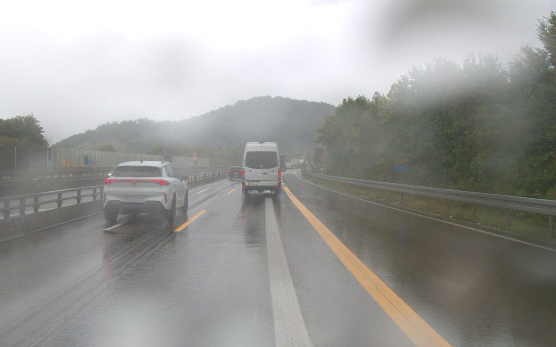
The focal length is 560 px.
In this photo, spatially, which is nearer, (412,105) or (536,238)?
(536,238)

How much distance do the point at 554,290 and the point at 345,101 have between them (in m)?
66.6

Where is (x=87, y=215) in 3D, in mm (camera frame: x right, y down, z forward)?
(-4655, 984, 13625)

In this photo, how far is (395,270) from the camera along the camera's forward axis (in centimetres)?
2375

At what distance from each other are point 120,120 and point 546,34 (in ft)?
48.4

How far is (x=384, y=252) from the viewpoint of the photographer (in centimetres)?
2381

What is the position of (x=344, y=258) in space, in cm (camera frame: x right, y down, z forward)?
(110, 135, 945)

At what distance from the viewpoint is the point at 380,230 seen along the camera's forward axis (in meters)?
24.0

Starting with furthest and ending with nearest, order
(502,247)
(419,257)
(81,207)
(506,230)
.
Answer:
(419,257) > (81,207) > (502,247) > (506,230)

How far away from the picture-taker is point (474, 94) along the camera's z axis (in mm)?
27576

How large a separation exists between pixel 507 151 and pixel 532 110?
2.80 meters

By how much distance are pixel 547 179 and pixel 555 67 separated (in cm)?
376

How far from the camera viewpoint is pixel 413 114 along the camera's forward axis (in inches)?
1397

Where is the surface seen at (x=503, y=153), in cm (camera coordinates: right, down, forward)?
(906, -78, 2289)

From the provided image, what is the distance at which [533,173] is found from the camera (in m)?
20.1

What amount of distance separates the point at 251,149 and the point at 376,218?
712 cm

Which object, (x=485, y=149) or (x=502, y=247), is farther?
(x=485, y=149)

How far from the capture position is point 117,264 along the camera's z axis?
16.0 metres

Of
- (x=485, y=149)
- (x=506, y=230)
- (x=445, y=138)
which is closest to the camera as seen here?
(x=506, y=230)

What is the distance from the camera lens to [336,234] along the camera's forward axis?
41.6ft

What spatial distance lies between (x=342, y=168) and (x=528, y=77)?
44048 millimetres

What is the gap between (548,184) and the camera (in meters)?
21.5
